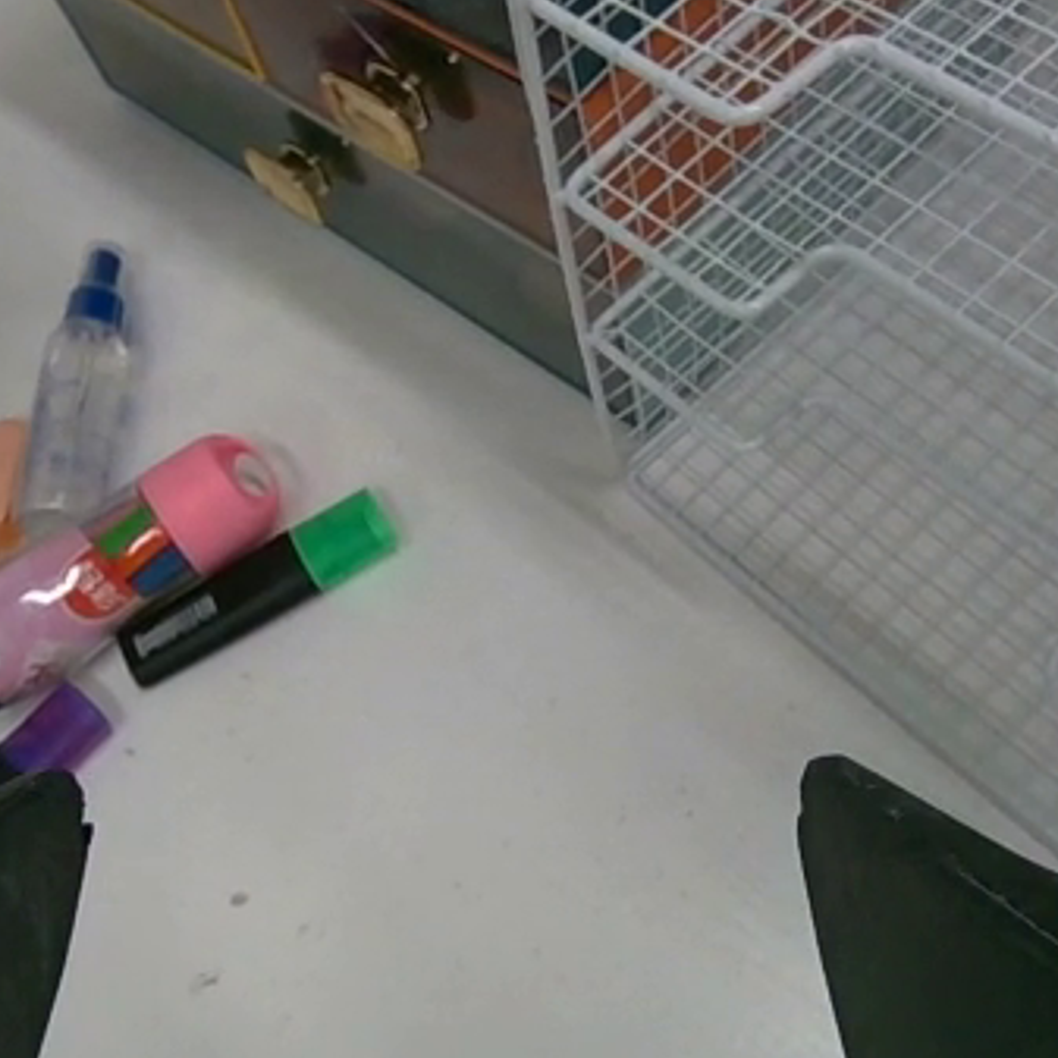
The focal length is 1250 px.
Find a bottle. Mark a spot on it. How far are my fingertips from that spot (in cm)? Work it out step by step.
Where the fingertips would meet: at (439, 791), depth ~ 14.9 cm
Bottle: at (89, 372), depth ~ 47.8 cm
Ahead = object depth - fingertip depth = 47.8 - 14.9 = 32.9 cm
Right of the fingertips ~ -14.7 cm
Down from the fingertips ~ -11.9 cm
Total distance = sqrt(ahead**2 + right**2 + down**2) = sqrt(32.9**2 + (-14.7)**2 + (-11.9)**2) = 37.9 cm
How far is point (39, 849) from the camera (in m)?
0.13
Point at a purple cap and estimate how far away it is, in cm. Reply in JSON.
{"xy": [61, 733], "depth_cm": 42.5}
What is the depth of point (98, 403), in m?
0.47
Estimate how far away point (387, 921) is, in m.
0.39
